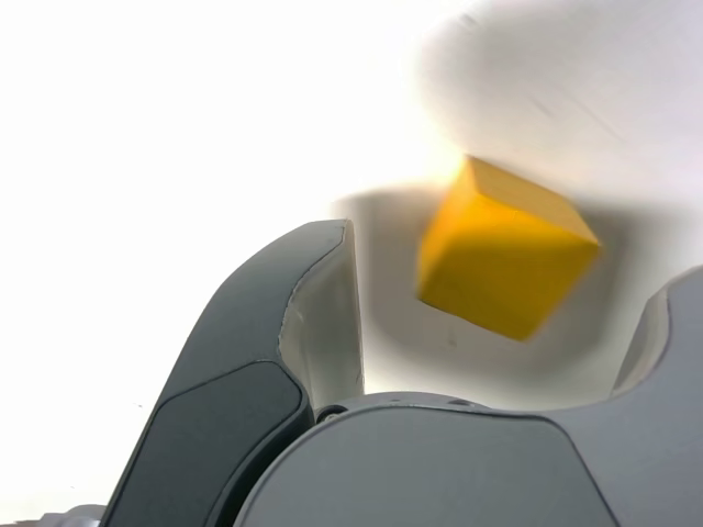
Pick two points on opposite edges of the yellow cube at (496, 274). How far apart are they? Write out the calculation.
True size ~ 5.2 cm
Endpoints: (475, 323), (537, 186)
Size in the image = sqrt((537 - 475)**2 + (323 - 186)**2) = 150 px
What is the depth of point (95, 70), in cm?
16.2
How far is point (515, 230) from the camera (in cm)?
12.3
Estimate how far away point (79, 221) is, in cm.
19.8
